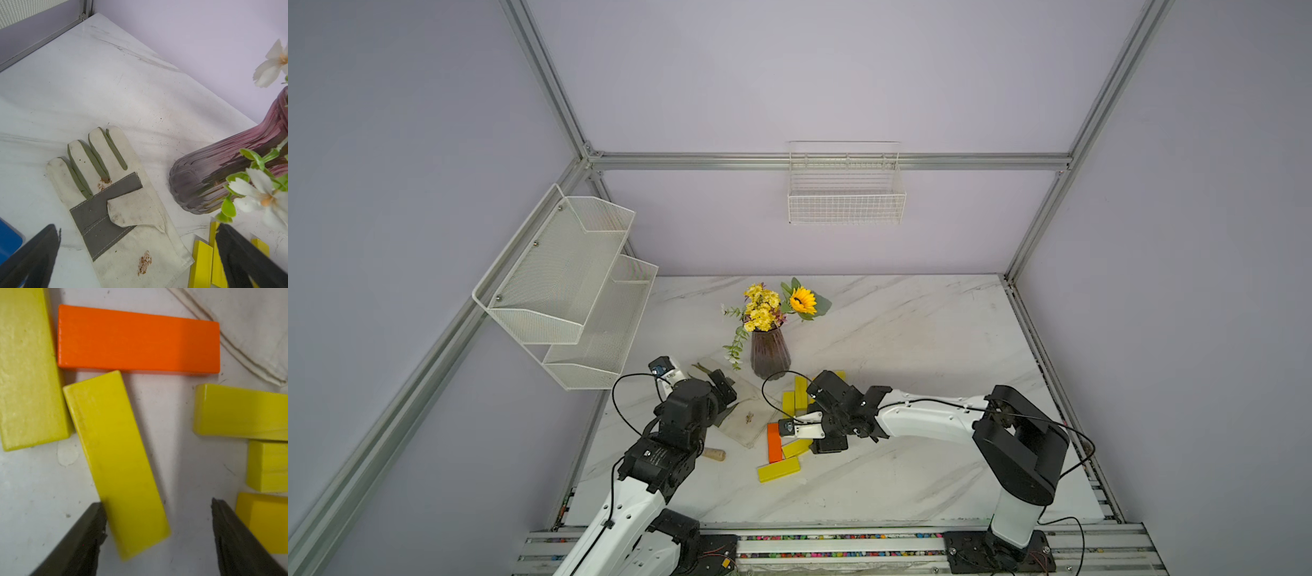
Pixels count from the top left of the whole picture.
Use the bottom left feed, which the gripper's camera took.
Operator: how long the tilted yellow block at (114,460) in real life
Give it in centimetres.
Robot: 9
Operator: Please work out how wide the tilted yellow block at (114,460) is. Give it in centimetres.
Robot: 3
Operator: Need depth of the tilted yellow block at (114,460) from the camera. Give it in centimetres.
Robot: 10
